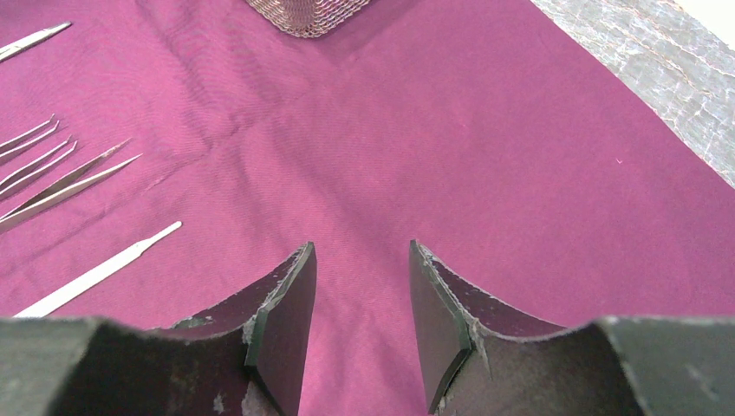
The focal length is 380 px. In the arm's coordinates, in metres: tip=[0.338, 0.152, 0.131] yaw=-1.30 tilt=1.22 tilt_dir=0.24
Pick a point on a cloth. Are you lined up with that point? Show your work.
Cloth: pixel (435, 126)
Spot straight below the gripper: (348, 288)
Offset right in the picture ≈ 0.068 m
Offset up in the picture ≈ 0.130 m
Picture right, in the arm's axes = (cos(yaw), sin(yaw)) = (cos(-1.30), sin(-1.30)) = (0.267, -0.964)
Picture up, in the arm's axes = (-sin(yaw), cos(yaw)) = (0.964, 0.267)
Move = offset right * picture right + offset up * picture up = 0.068 * (0.267, -0.964) + 0.130 * (0.964, 0.267) = (0.143, -0.031) m
New position = tip + move = (0.338, 0.152) + (0.143, -0.031) = (0.481, 0.121) m
Distance to move = sqrt(0.143^2 + (-0.031)^2) = 0.146 m
Lined up (within 0.02 m)? 0.146 >= 0.02, so no
